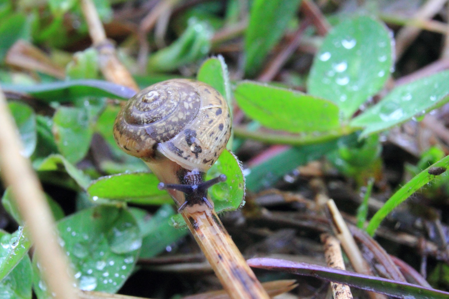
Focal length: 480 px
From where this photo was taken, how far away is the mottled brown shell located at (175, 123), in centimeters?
3.8 centimeters
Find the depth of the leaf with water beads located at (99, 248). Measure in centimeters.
4.1 centimeters
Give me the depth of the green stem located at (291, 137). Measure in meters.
0.051 meters
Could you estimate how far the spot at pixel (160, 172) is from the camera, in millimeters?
39 millimeters
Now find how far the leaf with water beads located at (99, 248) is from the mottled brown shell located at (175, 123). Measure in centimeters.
1.3 centimeters
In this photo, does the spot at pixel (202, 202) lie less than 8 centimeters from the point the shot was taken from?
yes
